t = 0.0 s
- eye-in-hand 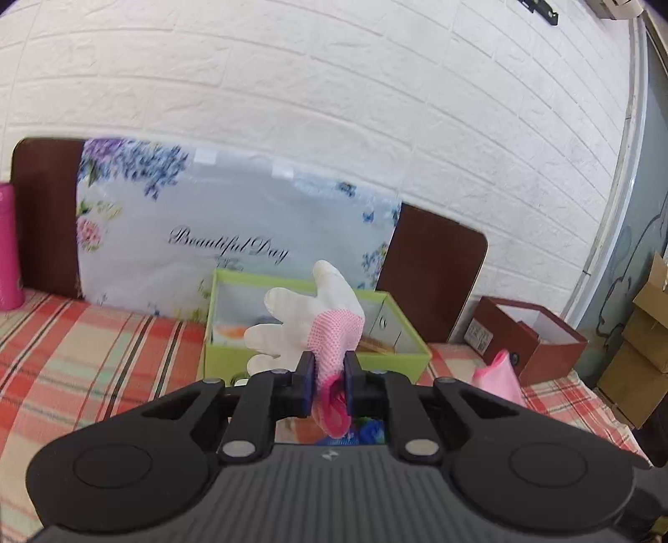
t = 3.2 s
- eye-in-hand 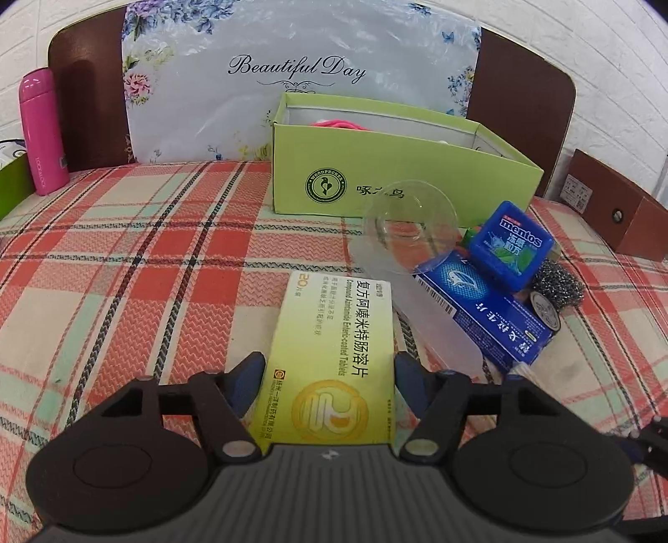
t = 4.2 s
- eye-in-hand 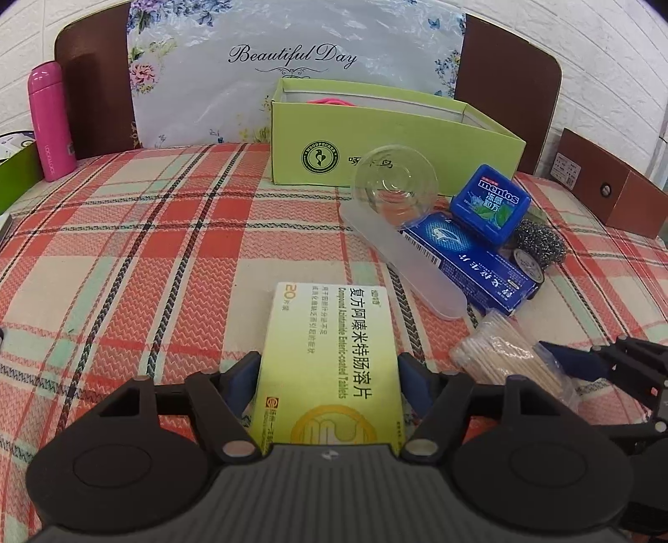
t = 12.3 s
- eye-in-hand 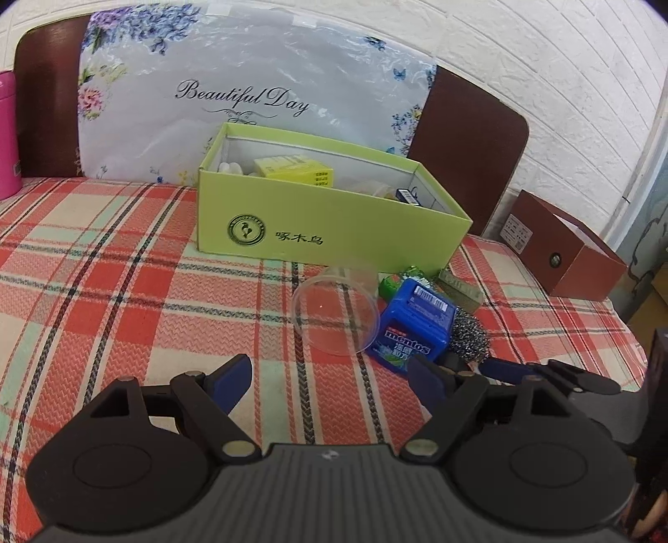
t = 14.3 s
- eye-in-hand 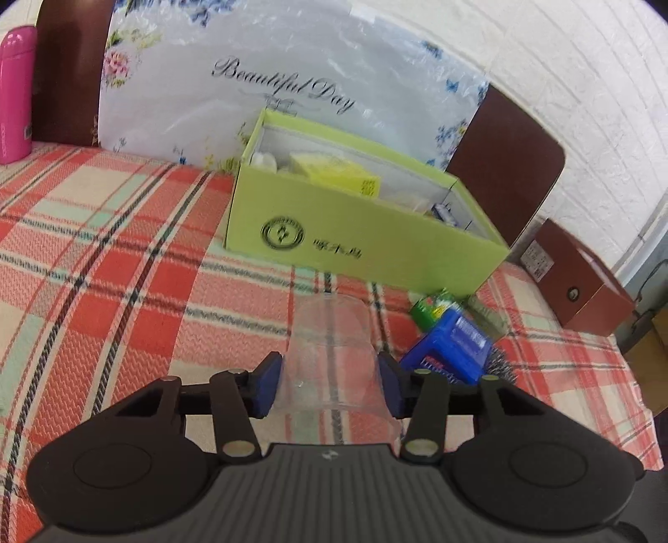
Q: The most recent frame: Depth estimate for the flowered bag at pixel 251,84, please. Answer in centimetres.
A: About 29.7 centimetres.
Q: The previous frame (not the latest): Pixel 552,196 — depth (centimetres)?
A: About 52.3 centimetres.
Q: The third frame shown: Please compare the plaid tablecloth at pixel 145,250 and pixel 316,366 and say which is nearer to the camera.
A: Pixel 316,366.
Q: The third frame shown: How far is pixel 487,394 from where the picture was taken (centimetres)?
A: About 8.3 centimetres.
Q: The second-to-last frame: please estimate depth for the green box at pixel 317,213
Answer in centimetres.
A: About 27.4 centimetres.
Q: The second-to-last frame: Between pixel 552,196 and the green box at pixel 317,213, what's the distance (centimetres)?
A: About 56.3 centimetres.
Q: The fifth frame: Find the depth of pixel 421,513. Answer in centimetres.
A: About 4.2 centimetres.
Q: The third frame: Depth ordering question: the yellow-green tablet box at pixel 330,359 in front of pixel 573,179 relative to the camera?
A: Yes.
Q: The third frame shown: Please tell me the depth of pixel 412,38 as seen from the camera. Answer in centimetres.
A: About 31.9 centimetres.
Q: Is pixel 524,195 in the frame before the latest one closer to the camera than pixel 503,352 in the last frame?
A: No.
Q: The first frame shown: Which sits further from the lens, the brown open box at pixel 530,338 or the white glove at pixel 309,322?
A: The brown open box.
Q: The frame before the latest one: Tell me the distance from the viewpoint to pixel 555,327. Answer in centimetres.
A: About 37.0 centimetres.
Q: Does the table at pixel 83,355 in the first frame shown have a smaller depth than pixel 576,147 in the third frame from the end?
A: Yes.
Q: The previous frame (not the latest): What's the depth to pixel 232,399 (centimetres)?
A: About 11.1 centimetres.
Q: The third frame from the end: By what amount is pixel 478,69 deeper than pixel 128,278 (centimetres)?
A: About 15.4 centimetres.
